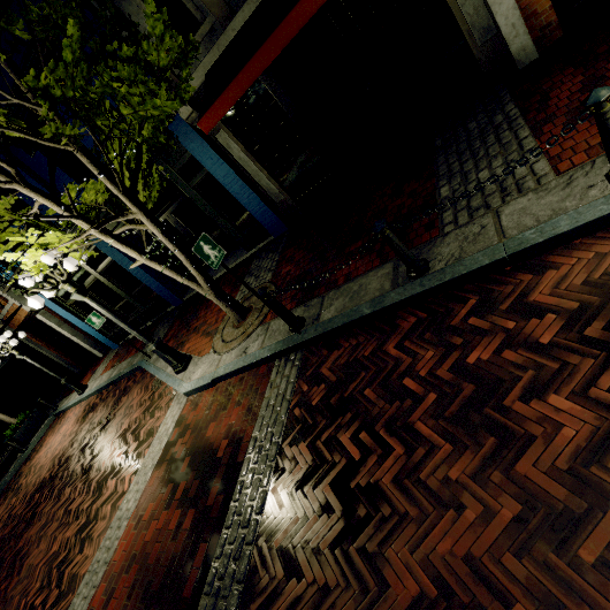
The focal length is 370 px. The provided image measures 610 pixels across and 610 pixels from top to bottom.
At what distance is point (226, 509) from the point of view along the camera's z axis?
4.27 m

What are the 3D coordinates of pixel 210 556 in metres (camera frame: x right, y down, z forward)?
(-1.04, 2.74, 3.95)

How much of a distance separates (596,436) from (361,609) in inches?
77.9

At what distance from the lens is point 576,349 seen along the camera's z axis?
2.82 m

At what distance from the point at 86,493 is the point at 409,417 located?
7513 mm

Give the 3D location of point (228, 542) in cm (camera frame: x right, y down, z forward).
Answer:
(-83, 255, 390)

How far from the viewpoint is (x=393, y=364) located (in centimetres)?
399

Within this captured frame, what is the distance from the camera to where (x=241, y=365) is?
20.0ft

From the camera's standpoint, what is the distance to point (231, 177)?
338 inches

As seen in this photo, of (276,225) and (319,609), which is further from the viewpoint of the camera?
(276,225)

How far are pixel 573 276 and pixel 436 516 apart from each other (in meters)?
2.28

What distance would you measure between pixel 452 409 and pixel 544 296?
1.28 meters

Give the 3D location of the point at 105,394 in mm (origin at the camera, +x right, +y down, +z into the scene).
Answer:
(-6671, 2991, 12017)

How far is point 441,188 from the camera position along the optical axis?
5415 millimetres

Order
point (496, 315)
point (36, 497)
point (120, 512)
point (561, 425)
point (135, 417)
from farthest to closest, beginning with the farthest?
point (36, 497) → point (135, 417) → point (120, 512) → point (496, 315) → point (561, 425)

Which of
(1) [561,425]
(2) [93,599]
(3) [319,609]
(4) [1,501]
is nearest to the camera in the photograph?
(1) [561,425]

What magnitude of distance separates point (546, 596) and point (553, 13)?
7.55 meters

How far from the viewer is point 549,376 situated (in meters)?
2.81

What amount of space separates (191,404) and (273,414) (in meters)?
2.63

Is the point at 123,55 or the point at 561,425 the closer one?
the point at 561,425

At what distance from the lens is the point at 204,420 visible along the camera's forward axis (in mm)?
6056

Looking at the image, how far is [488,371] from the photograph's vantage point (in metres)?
3.18

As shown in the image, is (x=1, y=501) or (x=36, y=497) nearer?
(x=36, y=497)
